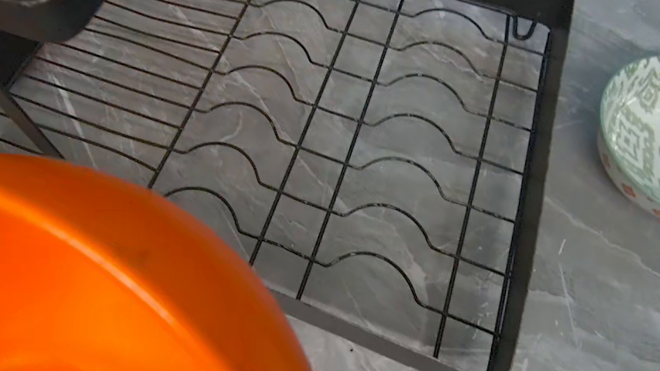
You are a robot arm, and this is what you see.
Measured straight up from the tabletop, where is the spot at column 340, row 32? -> around 2.2 cm
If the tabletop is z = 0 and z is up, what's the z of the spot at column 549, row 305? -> around 0.0 cm
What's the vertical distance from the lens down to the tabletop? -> around 36.4 cm
